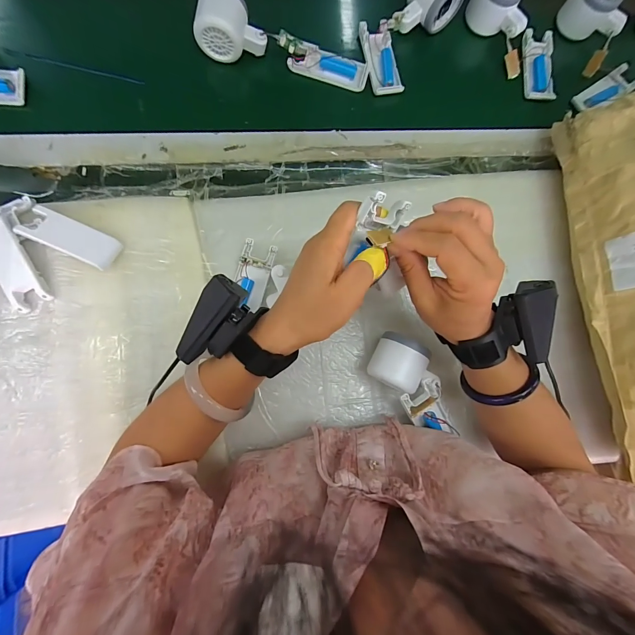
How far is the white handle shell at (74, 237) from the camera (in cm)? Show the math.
Edge pixels: (18, 222), (113, 262)
Real size: about 11.5 cm
Size in the image = sqrt((113 - 18)^2 + (262 - 222)^2) = 103 px
Focal length: about 320 px
Depth = focal length * real size / size in the image = 320 * 11.5 / 103 = 35.7 cm
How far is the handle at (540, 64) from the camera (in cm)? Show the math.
Edge pixels: (531, 28), (535, 100)
Real size: about 10.3 cm
Size in the image = sqrt((535 - 531)^2 + (100 - 28)^2) = 72 px
Depth = focal length * real size / size in the image = 320 * 10.3 / 72 = 45.8 cm
